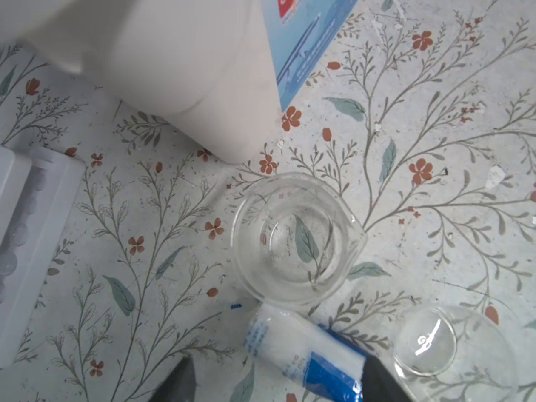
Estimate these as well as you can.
Tell me the x, y and z of the round flask as seen from the camera, in mm, with x forward, y left, z up.
(172, -107, -90)
x, y, z in mm of the packet relative to the camera (x forward, y left, z up)?
(160, -9, -75)
